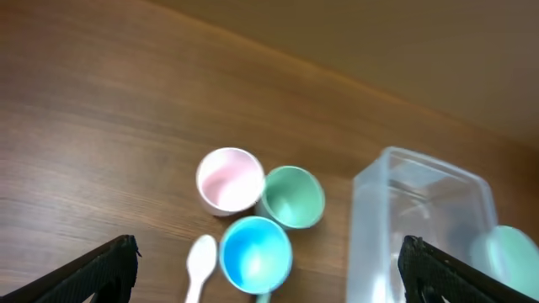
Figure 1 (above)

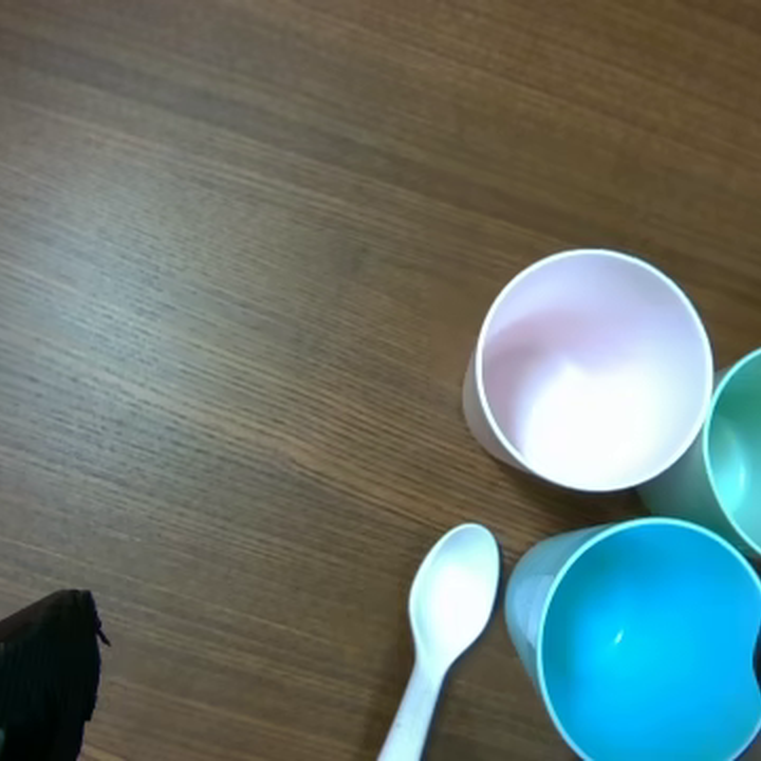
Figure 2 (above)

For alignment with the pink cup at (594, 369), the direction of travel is right.
